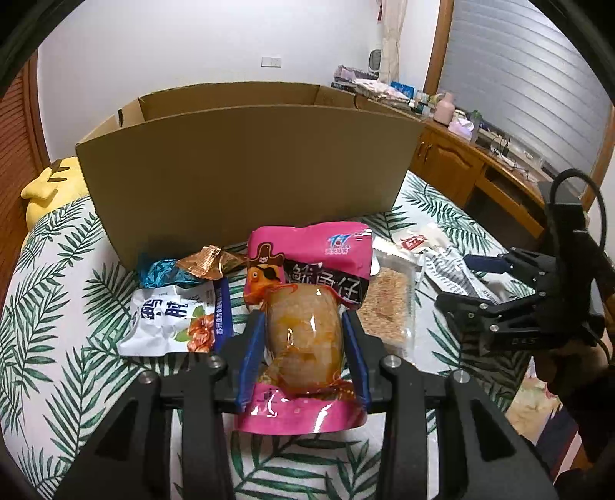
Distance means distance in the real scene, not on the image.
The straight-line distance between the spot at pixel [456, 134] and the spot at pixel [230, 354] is 63.7 inches.
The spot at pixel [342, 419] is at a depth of 3.3 inches.
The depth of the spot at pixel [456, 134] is 43.5 inches.
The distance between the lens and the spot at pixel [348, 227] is 5.2 inches.
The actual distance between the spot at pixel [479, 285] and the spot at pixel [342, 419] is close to 8.1 inches.
